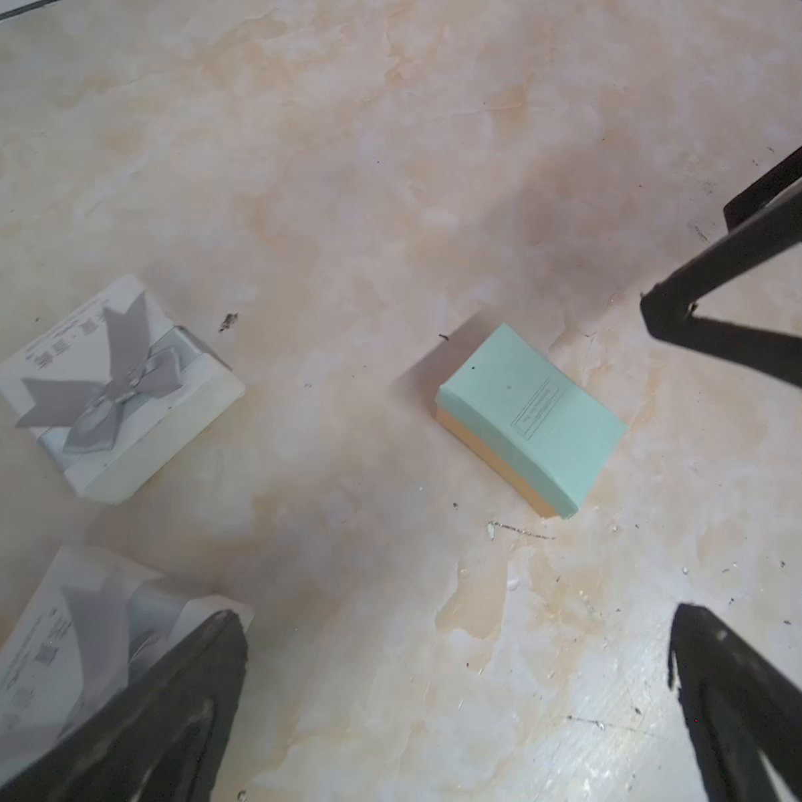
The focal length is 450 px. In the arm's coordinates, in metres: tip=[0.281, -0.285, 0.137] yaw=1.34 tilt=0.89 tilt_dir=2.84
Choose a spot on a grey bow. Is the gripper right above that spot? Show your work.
Grey bow: pixel (80, 405)
Spot straight below the gripper: (431, 613)
Offset right in the image ≈ -0.154 m
Offset up in the image ≈ 0.079 m
Image right, in the arm's axes = (cos(yaw), sin(yaw)) = (cos(1.34), sin(1.34)) = (0.229, 0.973)
Image up, in the arm's axes = (-sin(yaw), cos(yaw)) = (-0.973, 0.229)
Move = offset right · image right + offset up · image up = -0.154 · (0.229, 0.973) + 0.079 · (-0.973, 0.229) = (-0.112, -0.132) m
Goal = tip + move = (0.281, -0.285) + (-0.112, -0.132) = (0.169, -0.417) m
Distance to move = √((-0.112)² + (-0.132)²) = 0.173 m
Lined up (within 0.02 m)? 0.173 ≥ 0.02, so no
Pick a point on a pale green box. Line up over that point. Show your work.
Pale green box: pixel (521, 413)
Spot straight below the gripper: (431, 613)
Offset right in the image ≈ 0.039 m
Offset up in the image ≈ 0.080 m
Image right, in the arm's axes = (cos(yaw), sin(yaw)) = (cos(1.34), sin(1.34)) = (0.229, 0.973)
Image up, in the arm's axes = (-sin(yaw), cos(yaw)) = (-0.973, 0.229)
Move = offset right · image right + offset up · image up = 0.039 · (0.229, 0.973) + 0.080 · (-0.973, 0.229) = (-0.069, 0.056) m
Goal = tip + move = (0.281, -0.285) + (-0.069, 0.056) = (0.212, -0.229) m
Distance to move = √((-0.069)² + 0.056²) = 0.089 m
Lined up to begin with (within 0.02 m)? 0.089 ≥ 0.02, so no
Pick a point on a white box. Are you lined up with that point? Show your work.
White box: pixel (67, 355)
Spot straight below the gripper: (431, 613)
Offset right in the image ≈ -0.166 m
Offset up in the image ≈ 0.101 m
Image right, in the arm's axes = (cos(yaw), sin(yaw)) = (cos(1.34), sin(1.34)) = (0.229, 0.973)
Image up, in the arm's axes = (-sin(yaw), cos(yaw)) = (-0.973, 0.229)
Move = offset right · image right + offset up · image up = -0.166 · (0.229, 0.973) + 0.101 · (-0.973, 0.229) = (-0.136, -0.138) m
Goal = tip + move = (0.281, -0.285) + (-0.136, -0.138) = (0.145, -0.423) m
Distance to move = √((-0.136)² + (-0.138)²) = 0.194 m
Lined up (within 0.02 m)? 0.194 ≥ 0.02, so no
